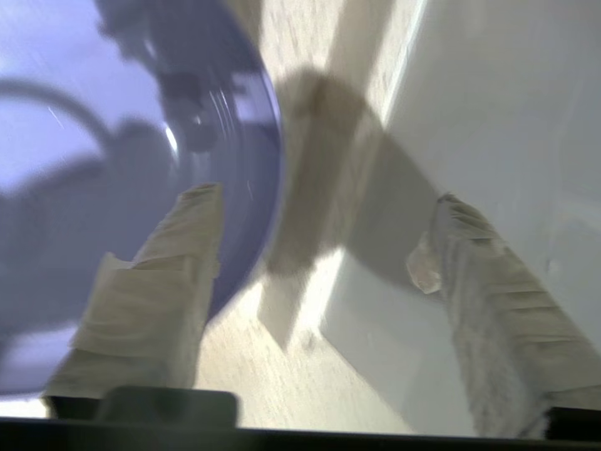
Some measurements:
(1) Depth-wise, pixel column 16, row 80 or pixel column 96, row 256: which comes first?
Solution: Pixel column 16, row 80 is nearer.
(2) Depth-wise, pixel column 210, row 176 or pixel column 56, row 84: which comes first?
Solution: Pixel column 56, row 84 is nearer.
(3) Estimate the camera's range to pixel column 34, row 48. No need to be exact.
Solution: 6 in, roughly.
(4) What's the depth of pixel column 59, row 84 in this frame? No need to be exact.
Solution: About 6 in from the camera.
